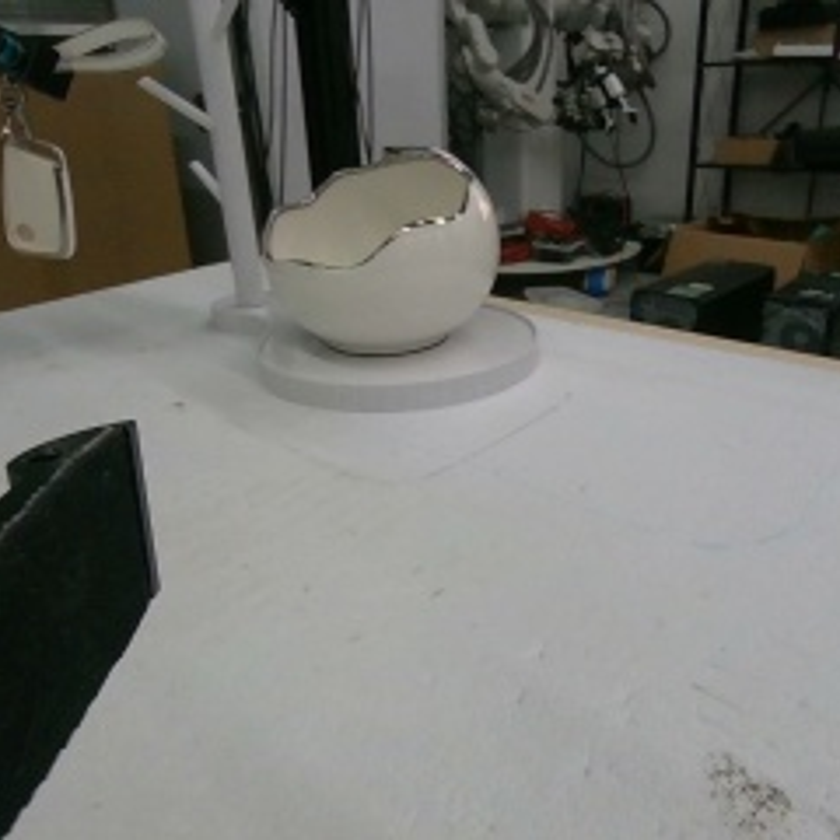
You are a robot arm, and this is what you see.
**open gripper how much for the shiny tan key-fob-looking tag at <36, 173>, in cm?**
Around 3.8 centimetres across.

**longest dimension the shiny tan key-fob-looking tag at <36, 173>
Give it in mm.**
It's 63 millimetres long.

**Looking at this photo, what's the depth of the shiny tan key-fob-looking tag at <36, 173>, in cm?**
42.7 centimetres or so.

